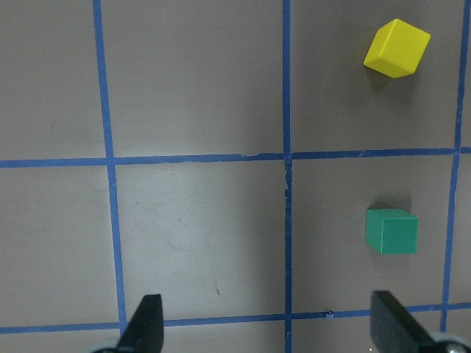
Width-wise, the green block comes in at 0.065 m.
From the image, the width of the yellow cube is estimated at 0.064 m.
